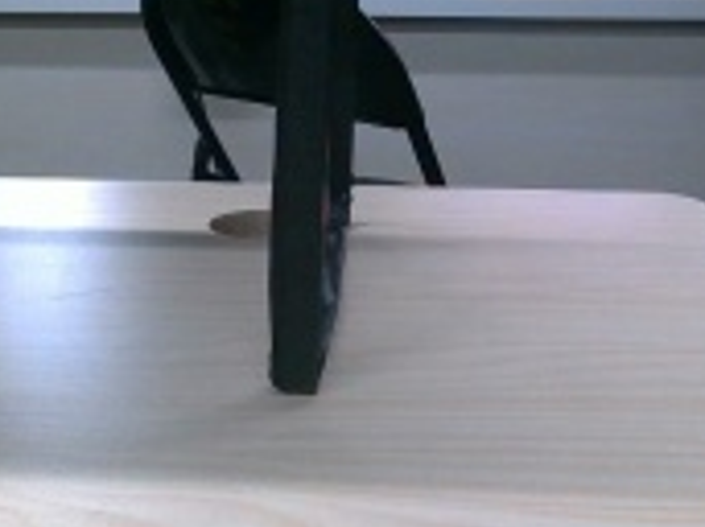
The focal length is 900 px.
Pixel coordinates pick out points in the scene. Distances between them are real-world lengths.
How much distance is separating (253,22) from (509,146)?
66.1cm

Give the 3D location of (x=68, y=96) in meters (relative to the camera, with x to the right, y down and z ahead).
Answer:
(-0.531, -0.312, 1.649)

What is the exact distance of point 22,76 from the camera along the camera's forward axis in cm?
164.1

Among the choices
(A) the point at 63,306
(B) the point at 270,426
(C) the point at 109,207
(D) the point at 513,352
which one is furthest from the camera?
(C) the point at 109,207

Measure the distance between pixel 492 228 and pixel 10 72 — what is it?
1.378 metres

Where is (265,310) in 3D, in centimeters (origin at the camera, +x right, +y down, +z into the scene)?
(-3.8, 2.1, 39.2)

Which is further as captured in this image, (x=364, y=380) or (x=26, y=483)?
(x=364, y=380)

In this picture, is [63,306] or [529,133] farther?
[529,133]

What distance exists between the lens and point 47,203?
0.550m

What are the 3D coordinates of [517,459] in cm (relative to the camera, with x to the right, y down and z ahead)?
(5.1, 6.1, 28.5)

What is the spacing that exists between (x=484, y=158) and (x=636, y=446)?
1.368 metres

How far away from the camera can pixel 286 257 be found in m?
0.275

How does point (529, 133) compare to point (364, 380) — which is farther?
point (529, 133)

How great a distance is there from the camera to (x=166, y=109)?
5.402 ft

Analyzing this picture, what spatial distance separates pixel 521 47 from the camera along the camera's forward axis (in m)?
1.561

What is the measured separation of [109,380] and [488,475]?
0.476 ft

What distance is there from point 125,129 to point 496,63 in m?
0.691

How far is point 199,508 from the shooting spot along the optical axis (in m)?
0.259

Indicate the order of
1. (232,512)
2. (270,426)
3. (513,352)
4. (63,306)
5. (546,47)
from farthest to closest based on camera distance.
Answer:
(546,47), (63,306), (513,352), (270,426), (232,512)

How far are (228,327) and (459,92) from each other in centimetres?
128.4

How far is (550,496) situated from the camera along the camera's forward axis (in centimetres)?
26.6

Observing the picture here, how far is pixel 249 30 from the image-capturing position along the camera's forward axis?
111.8cm

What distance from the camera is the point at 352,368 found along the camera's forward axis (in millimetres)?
343
